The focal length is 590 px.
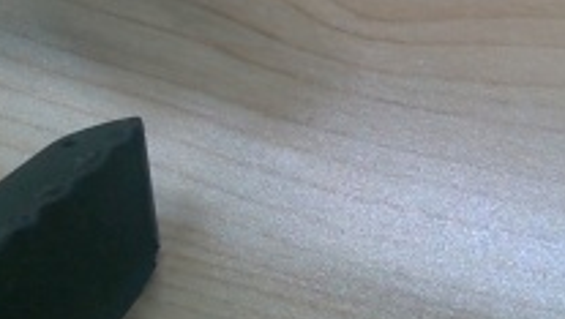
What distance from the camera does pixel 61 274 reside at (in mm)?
70

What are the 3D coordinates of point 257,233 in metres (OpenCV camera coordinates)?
(-0.004, 0.012, 0.103)

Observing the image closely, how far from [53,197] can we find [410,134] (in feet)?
0.197

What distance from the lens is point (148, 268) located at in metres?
0.097

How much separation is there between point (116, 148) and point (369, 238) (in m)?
0.044

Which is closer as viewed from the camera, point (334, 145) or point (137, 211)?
point (137, 211)

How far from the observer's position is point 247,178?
10.7cm

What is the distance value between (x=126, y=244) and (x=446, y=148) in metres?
0.054

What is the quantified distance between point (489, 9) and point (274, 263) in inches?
2.51

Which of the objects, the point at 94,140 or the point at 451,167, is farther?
the point at 451,167

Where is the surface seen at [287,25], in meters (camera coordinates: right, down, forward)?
(0.001, -0.026, 0.117)

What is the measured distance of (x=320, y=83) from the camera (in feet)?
0.365

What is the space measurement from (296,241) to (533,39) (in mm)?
59

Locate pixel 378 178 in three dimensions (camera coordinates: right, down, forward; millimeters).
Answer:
(17, 3, 103)

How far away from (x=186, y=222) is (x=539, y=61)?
7.1 cm

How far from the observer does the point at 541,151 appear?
10.0 cm

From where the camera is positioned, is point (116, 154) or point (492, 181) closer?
point (116, 154)

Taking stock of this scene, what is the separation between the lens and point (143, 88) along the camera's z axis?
0.116 metres

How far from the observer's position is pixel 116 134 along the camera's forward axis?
3.17 inches

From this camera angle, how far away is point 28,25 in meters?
0.126

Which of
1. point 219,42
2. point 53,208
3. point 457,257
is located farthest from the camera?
point 219,42

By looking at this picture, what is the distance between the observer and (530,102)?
0.103 meters

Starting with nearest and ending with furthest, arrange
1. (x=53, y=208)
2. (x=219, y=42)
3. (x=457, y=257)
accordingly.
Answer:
(x=53, y=208), (x=457, y=257), (x=219, y=42)
